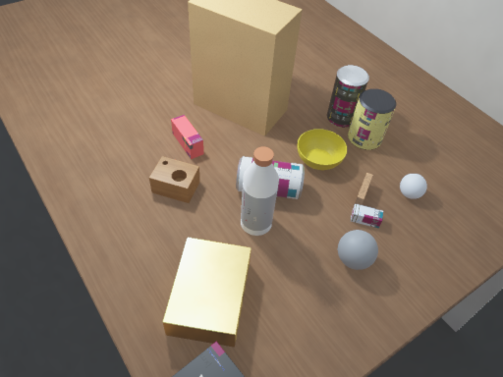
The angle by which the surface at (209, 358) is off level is 0°.
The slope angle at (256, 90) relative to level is 90°.
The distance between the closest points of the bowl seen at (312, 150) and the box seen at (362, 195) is 2.1 inches.
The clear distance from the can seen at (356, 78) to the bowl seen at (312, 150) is 2.4 inches.
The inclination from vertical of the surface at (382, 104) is 90°.
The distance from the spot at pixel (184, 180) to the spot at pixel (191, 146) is 3.7 inches.
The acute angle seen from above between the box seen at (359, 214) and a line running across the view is 16°.
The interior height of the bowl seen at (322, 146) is 1.5 inches.
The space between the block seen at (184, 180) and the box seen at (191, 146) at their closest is 1.9 inches.
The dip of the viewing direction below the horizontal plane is 51°.
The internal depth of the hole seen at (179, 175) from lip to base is 0.9 inches.
